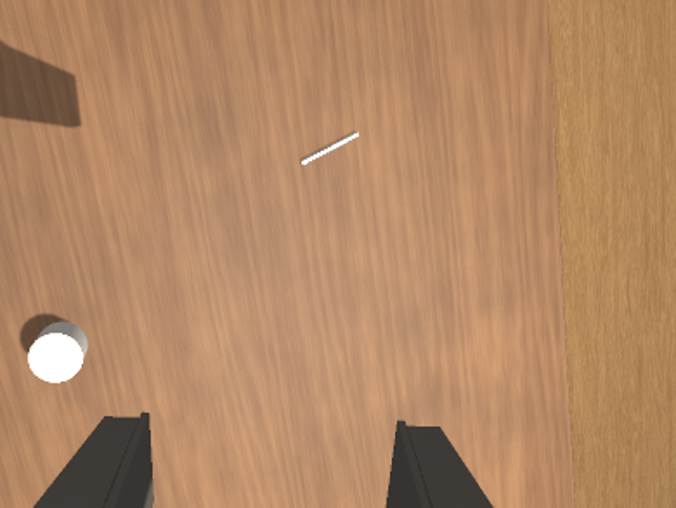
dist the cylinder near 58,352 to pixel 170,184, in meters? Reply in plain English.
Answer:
Going straight from the cylinder near 58,352 to pixel 170,184 covers 0.102m.
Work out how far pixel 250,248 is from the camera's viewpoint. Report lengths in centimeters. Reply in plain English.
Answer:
Pixel 250,248 has a depth from the camera of 32.7cm.
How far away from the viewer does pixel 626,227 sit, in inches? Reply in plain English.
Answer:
The camera sees pixel 626,227 at a depth of 55.0in.
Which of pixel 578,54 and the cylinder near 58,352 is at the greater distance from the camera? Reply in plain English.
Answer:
Between pixel 578,54 and the cylinder near 58,352, the greater distance from the camera belongs to pixel 578,54.
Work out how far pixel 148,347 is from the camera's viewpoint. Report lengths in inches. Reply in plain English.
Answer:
The depth of pixel 148,347 is 12.5in.
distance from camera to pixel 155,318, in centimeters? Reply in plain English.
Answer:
Relative to the camera, pixel 155,318 sits at a depth of 31.7cm.
